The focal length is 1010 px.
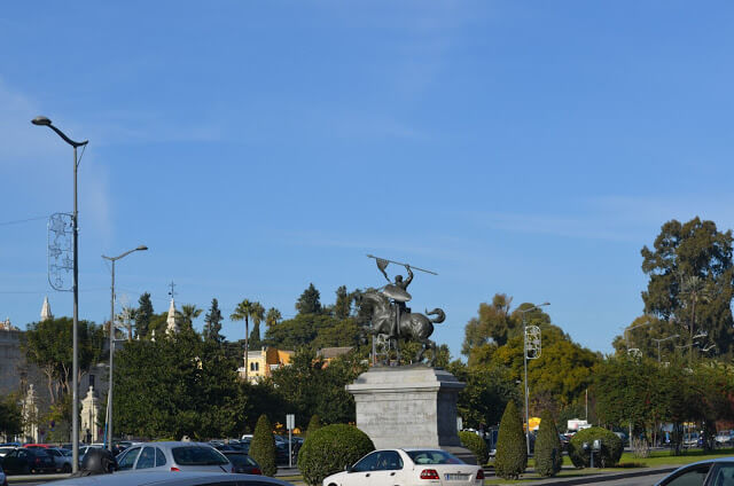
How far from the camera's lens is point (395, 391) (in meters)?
34.4

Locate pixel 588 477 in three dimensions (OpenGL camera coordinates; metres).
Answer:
(7.64, -8.07, -34.72)

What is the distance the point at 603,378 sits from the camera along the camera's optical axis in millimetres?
57750

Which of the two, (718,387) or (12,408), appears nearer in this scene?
(718,387)

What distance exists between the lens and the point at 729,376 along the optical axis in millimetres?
67750

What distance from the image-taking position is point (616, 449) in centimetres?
4231

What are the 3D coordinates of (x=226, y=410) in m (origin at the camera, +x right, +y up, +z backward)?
(-8.44, -10.09, -60.62)

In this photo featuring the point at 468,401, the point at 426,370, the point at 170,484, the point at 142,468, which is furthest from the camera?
the point at 468,401

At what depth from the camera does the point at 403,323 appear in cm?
3588

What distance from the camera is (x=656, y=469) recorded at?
39.4m

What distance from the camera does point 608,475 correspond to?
119ft

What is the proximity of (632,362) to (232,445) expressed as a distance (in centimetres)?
2308

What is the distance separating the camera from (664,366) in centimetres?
6397

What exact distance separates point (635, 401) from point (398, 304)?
24.0 metres

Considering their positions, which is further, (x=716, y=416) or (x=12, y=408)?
(x=12, y=408)

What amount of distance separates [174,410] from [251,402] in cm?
1207

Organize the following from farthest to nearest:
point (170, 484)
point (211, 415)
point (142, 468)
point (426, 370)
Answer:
point (211, 415), point (426, 370), point (142, 468), point (170, 484)

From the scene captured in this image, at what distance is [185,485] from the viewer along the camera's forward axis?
267 inches

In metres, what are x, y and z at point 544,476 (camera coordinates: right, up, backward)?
(6.29, -8.29, -35.84)

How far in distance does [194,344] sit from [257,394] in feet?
42.5

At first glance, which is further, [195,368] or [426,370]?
[195,368]

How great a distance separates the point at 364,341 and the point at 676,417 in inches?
1035

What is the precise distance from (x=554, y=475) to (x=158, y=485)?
31.3 meters
